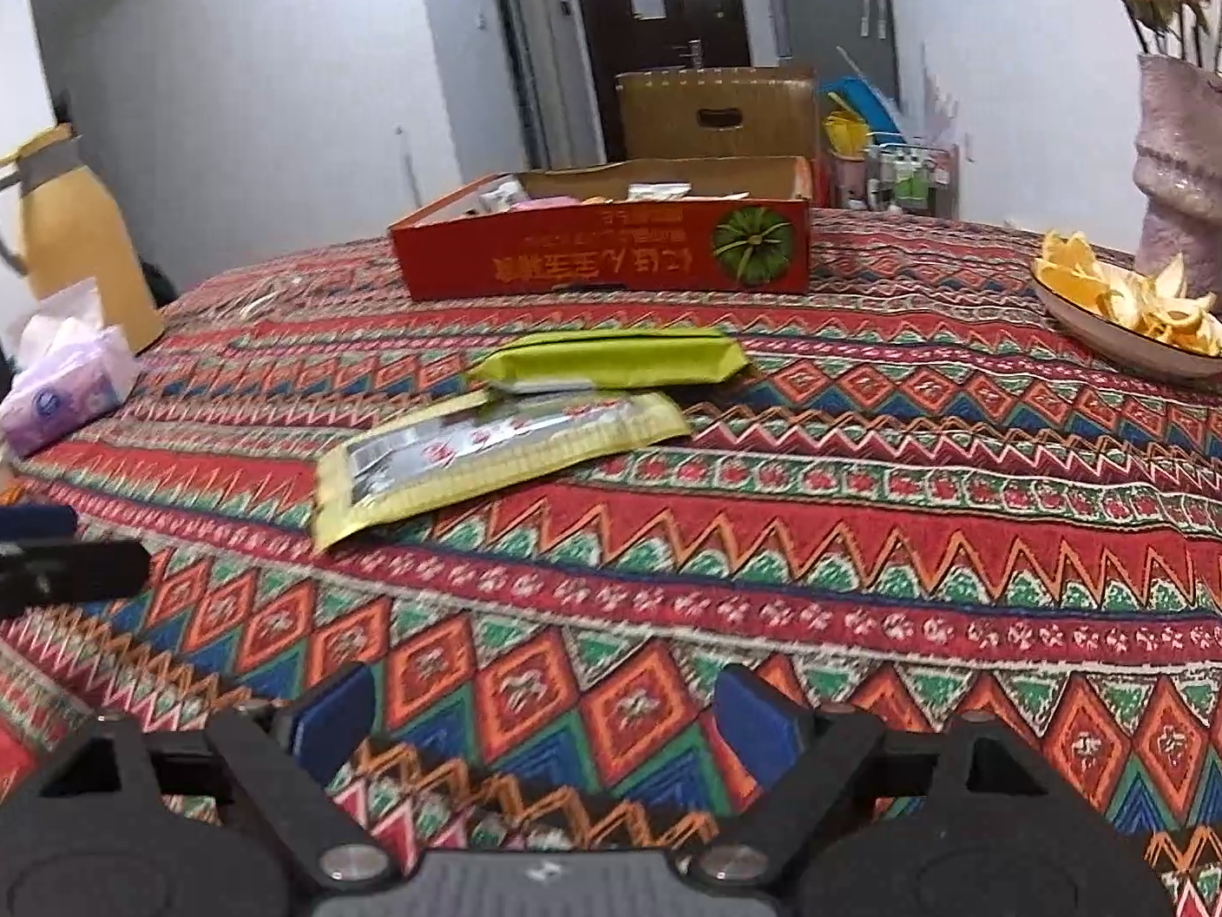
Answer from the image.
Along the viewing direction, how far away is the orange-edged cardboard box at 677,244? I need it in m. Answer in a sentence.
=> Looking through the camera, the orange-edged cardboard box at 677,244 is about 0.414 meters away.
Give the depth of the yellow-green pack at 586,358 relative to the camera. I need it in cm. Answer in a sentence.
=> From the viewpoint of this photo, the yellow-green pack at 586,358 is 31.3 centimeters away.
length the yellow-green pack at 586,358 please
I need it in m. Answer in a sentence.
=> The longest measurement of the yellow-green pack at 586,358 is around 0.135 meters.
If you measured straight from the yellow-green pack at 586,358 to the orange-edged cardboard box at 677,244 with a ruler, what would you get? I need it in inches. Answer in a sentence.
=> The distance from the yellow-green pack at 586,358 to the orange-edged cardboard box at 677,244 is 6.6 inches.
